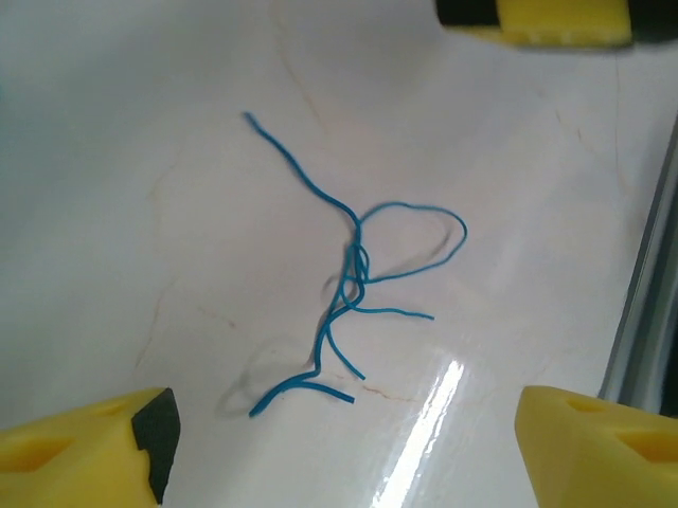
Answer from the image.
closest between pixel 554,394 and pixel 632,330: pixel 554,394
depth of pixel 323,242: 223 mm
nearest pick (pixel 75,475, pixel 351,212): pixel 75,475
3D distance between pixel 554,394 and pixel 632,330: 224 mm
